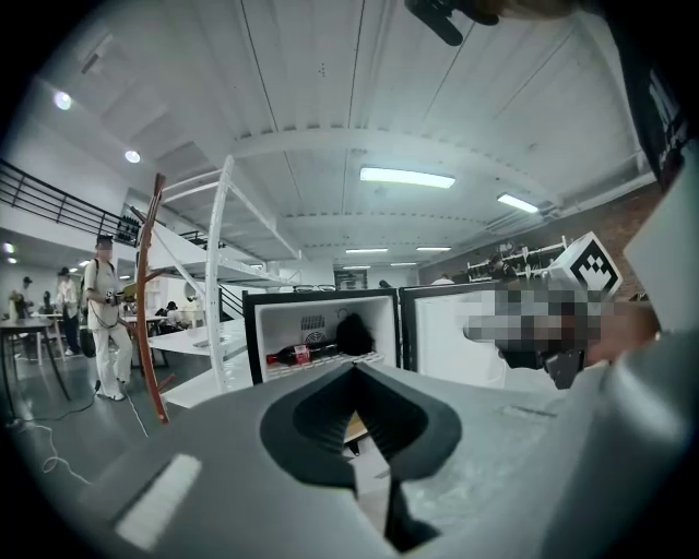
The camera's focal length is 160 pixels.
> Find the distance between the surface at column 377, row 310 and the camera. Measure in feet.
1.8
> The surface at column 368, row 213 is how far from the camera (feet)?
10.5
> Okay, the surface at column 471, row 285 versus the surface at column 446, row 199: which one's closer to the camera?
surface at column 471, row 285
